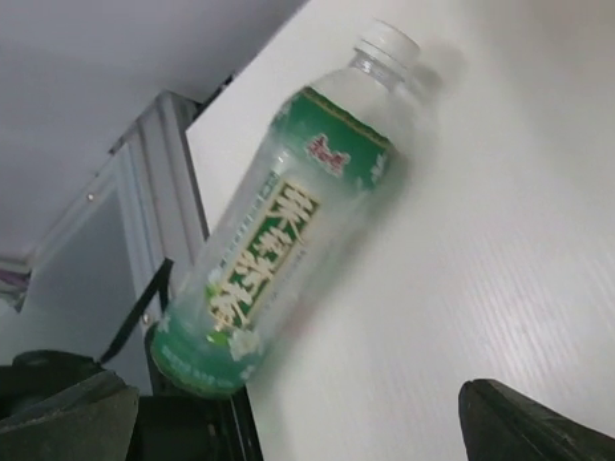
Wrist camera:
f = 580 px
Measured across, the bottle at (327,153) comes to 6.2cm.
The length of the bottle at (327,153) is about 21.8cm.
